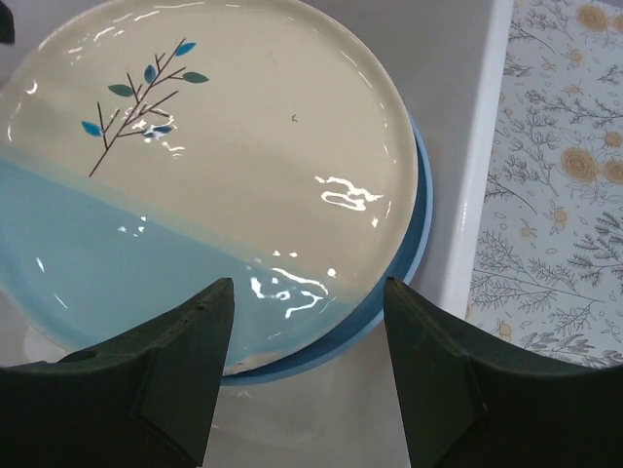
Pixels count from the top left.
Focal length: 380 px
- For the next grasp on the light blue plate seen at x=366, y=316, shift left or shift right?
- Right, no doubt.
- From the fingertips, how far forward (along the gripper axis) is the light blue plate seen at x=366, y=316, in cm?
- Something like 0.5 cm.
